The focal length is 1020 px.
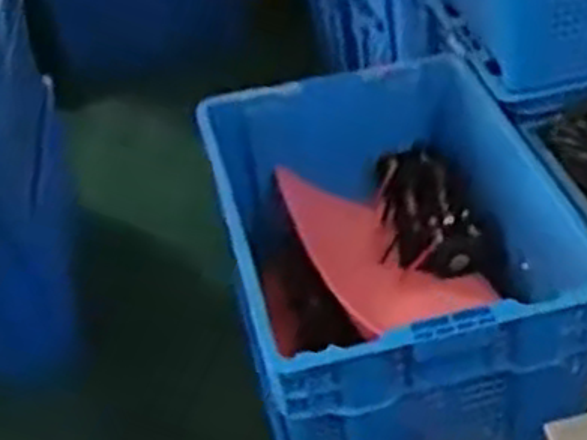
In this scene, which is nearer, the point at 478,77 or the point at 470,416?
the point at 470,416

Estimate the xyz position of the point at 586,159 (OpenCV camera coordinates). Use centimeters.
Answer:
(38.4, -7.9, 132.1)

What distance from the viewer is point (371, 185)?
1.56 meters

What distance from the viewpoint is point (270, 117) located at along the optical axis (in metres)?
1.45

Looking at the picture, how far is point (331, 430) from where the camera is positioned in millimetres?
1140

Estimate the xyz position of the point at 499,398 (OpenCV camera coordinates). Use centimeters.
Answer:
(24.1, 20.9, 117.3)

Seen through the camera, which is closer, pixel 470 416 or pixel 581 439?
pixel 581 439

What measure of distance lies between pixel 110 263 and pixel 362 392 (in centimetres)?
78.4

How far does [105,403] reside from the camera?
5.821ft

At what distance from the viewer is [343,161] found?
1.52 metres

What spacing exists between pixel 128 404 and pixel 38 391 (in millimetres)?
171

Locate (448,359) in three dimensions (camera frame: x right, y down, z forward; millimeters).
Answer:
(169, 153, 1102)

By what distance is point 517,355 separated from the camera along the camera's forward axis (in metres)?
1.13

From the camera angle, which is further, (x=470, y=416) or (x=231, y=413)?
(x=231, y=413)

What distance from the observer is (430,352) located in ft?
3.55

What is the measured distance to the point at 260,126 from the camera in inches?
56.64

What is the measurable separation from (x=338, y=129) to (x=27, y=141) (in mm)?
663

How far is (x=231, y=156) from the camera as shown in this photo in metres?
1.42

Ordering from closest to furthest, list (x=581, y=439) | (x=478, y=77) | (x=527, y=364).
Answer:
(x=581, y=439)
(x=527, y=364)
(x=478, y=77)

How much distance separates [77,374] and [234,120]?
662mm

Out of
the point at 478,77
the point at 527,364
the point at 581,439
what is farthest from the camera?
the point at 478,77

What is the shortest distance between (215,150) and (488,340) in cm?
47.0

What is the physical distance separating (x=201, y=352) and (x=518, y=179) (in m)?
0.68
